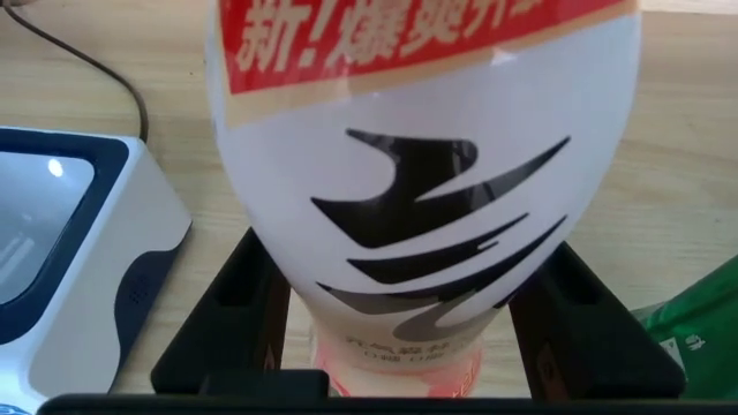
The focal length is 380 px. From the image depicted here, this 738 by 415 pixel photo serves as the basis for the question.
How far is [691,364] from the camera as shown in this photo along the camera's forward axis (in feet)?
0.407

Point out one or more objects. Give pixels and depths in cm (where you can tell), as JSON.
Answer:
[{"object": "bottle", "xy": [421, 173]}, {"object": "scanner", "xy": [69, 265], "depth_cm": 14.3}]

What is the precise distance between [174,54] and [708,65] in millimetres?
530

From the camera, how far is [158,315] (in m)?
0.198

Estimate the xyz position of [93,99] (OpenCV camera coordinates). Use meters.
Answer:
(-0.227, -0.093, 0.309)

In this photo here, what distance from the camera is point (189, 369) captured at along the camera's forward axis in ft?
0.225

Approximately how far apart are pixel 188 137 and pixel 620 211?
1.039 feet

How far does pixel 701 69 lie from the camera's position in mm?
376

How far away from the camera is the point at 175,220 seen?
20.4cm

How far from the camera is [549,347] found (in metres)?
0.082

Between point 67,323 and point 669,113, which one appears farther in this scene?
point 669,113

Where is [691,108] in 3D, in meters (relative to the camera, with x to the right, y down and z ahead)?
(0.291, -0.093, 0.337)

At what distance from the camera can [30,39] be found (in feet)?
1.181

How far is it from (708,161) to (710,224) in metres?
0.070

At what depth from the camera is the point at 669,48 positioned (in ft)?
1.308

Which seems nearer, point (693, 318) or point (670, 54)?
point (693, 318)

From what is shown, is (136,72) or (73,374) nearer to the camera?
(73,374)
